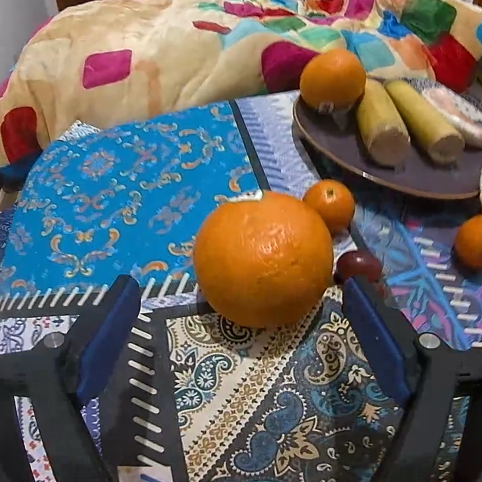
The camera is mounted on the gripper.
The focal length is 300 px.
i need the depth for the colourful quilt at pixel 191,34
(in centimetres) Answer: 49.3 centimetres
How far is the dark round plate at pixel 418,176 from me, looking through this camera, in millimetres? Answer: 207 millimetres
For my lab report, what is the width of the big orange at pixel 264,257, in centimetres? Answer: 6.2 centimetres
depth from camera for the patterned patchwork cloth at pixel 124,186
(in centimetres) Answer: 22.1 centimetres
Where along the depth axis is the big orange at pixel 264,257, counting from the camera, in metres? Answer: 0.116 metres
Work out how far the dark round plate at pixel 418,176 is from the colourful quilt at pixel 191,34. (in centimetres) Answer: 46.5 centimetres
